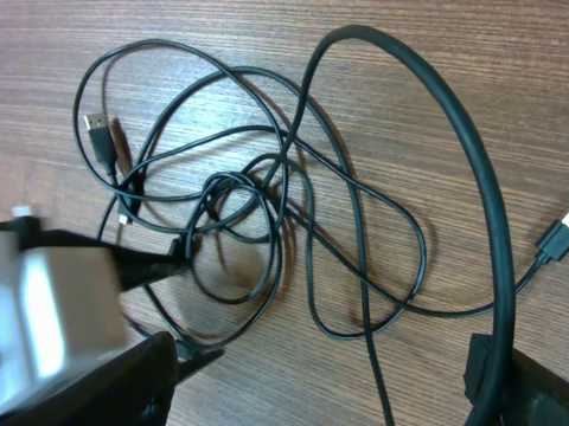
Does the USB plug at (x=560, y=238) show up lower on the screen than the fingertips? No.
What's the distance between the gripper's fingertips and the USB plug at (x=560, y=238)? Around 15.1 cm to the USB plug at (x=560, y=238).
